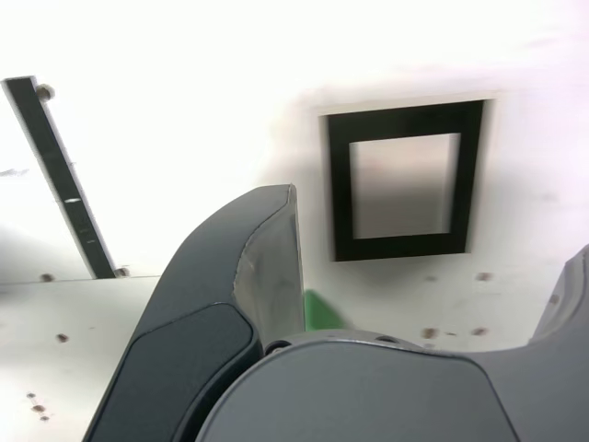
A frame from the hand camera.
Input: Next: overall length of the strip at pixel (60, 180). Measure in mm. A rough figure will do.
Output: 149mm
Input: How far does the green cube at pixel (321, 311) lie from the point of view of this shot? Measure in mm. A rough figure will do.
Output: 284mm
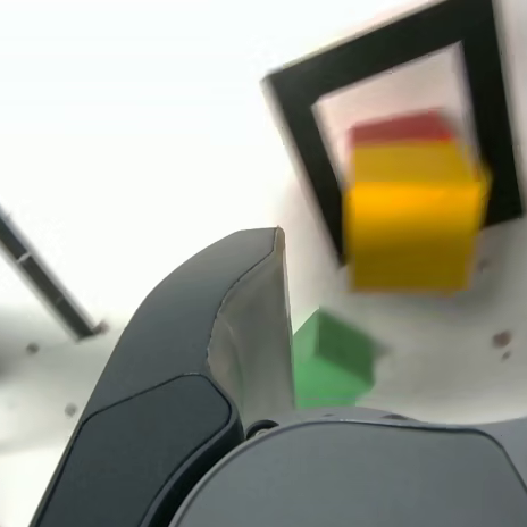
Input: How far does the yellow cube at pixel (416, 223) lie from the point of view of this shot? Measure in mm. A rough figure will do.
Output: 139mm
